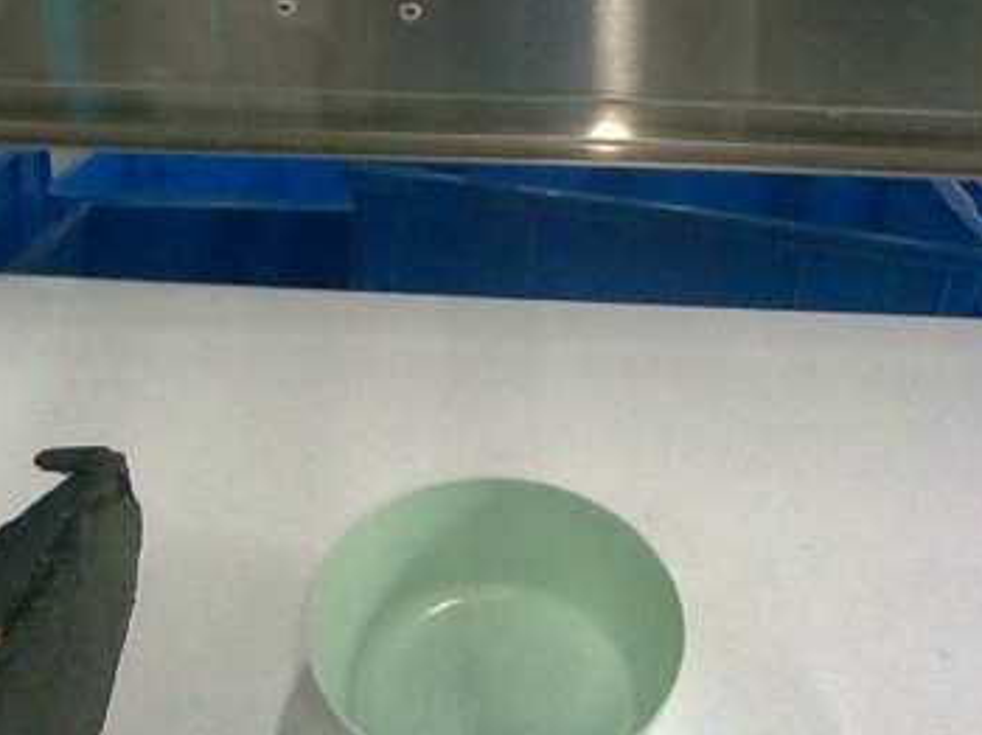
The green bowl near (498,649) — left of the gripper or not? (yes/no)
yes
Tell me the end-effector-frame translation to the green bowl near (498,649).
left by 1.3 centimetres / down by 25.4 centimetres / forward by 19.9 centimetres
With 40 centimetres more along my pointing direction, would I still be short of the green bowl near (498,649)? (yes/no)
no
